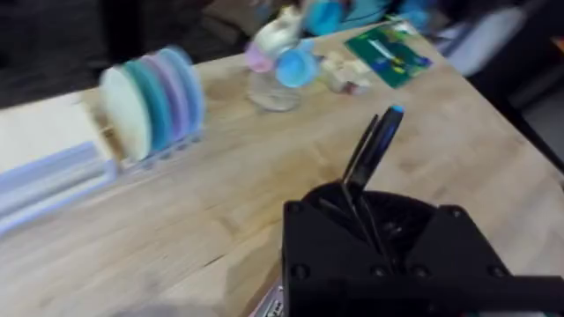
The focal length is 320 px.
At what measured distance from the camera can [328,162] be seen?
0.529 metres

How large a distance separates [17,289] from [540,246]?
2.516 feet

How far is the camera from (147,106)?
14.60 inches

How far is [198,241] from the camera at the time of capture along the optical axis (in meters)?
0.410

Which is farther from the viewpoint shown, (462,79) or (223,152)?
(462,79)

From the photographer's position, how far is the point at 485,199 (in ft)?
1.915

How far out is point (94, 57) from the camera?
159.6cm

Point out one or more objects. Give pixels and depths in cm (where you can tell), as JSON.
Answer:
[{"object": "green card", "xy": [388, 55], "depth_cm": 71.6}, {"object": "clear glass", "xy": [274, 84]}]

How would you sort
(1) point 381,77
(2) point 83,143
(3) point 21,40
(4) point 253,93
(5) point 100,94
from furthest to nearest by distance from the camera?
(3) point 21,40 > (1) point 381,77 > (4) point 253,93 > (5) point 100,94 > (2) point 83,143

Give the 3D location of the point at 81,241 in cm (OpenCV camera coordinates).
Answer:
(-23.2, 9.3, 37.6)

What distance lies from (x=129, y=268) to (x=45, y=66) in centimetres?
157.9

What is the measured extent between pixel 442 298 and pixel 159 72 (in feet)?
1.215

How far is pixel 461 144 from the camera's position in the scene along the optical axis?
0.641 meters

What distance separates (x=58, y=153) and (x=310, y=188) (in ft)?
1.086

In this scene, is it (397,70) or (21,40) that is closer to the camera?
(397,70)

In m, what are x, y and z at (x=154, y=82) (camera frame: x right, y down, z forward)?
(-0.144, -0.092, 0.372)

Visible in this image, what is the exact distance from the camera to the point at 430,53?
0.775 m

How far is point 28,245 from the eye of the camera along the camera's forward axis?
0.360 meters
